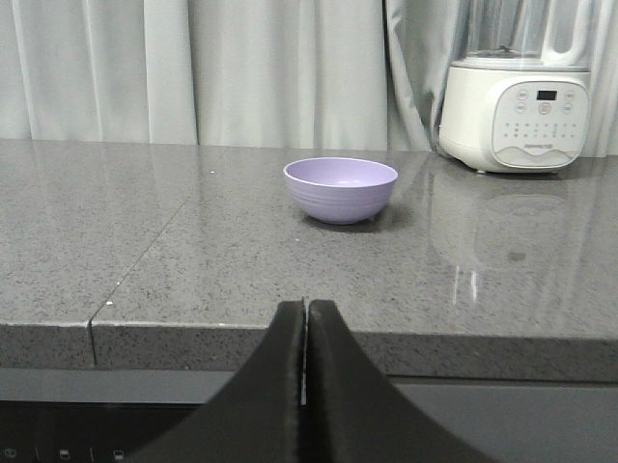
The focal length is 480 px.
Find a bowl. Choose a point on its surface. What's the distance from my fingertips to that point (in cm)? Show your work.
Where the fingertips would meet: at (307, 335), depth ≈ 12.0 cm
Bowl: at (338, 190), depth ≈ 50.7 cm
Forward = object depth - fingertip depth = 50.7 - 12.0 = 38.7 cm
Right of the fingertips ≈ 3.3 cm
Down from the fingertips ≈ -5.7 cm
Total distance = √(forward² + right² + down²) = √(38.7² + 3.3² + (-5.7)²) = 39.3 cm
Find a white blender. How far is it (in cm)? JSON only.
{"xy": [516, 110], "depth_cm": 72.7}
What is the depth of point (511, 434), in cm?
40.7
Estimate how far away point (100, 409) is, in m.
0.41
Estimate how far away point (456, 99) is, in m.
0.81
